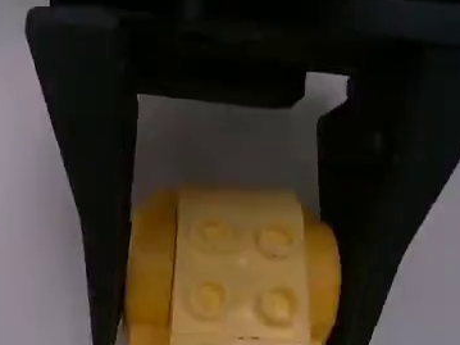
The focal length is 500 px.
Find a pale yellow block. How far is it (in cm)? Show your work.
Location: (238, 286)
Endpoints: (175, 263), (305, 267)
Size in pixels = √((305 − 175)² + (267 − 263)²) = 130 px
Physical size ≈ 2.9 cm
Distance from the camera = focal length × physical size / size in pixels = 500 × 2.9 / 130 = 11.2 cm
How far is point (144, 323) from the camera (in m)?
0.114
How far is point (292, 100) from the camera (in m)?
0.140
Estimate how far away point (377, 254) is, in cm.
11.5
